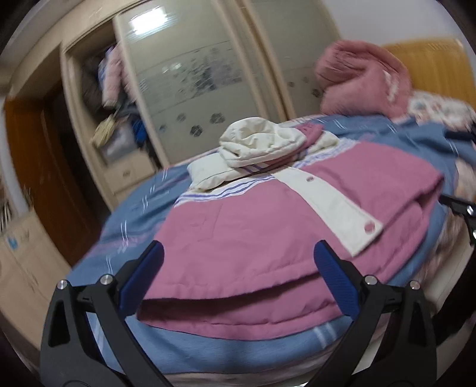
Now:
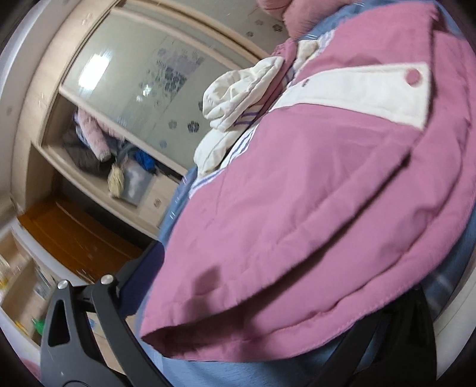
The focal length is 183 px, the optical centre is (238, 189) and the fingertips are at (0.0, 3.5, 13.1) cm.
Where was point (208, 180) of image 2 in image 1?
[199, 198]
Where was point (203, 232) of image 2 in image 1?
[195, 243]
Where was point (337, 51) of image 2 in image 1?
[344, 174]
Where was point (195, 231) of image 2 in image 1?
[187, 238]
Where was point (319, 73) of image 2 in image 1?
[322, 181]
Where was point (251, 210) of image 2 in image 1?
[243, 249]
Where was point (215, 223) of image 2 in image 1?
[210, 243]
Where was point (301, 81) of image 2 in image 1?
[307, 173]
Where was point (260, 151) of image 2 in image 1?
[256, 209]
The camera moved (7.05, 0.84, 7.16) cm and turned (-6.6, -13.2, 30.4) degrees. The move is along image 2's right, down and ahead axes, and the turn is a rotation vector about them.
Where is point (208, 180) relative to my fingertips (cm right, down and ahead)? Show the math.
Same point in image 1: (199, 198)
Lens distortion: small
With the camera's turn undone = (199, 198) rotated by (6.6, 13.2, -30.4) degrees = (244, 185)
Shift in x = 244 - 208 = 36 px
Pixels from centre = 244 - 238 = 6 px
Depth = (focal length * move right - pixels from centre * move ahead) / shift = (183 * 7.05 - 6 * 7.16) / 36 = (1290.15 - 42.96) / 36 = 1247.19 / 36 = 34.6 cm
Right of the camera ~ -5.8 cm
Down from the camera ~ -1.6 cm
From the fingertips = (right, down, depth) - fingertips = (-5.8, -1.6, 34.6) - (0.0, 3.5, 13.1) = (-5.8, -5.1, 21.5) cm
Would closing now pinch that exact spot? no
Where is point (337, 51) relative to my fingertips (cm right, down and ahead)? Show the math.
Same point in image 1: (344, 174)
Lens distortion: too large to triangulate
Estimated depth ~ 16.1 cm
Right of the camera ~ 12.9 cm
Down from the camera ~ -18.0 cm
From the fingertips = (right, down, depth) - fingertips = (12.9, -18.0, 16.1) - (0.0, 3.5, 13.1) = (12.9, -21.5, 3.0) cm
Would closing now pinch that exact spot? no
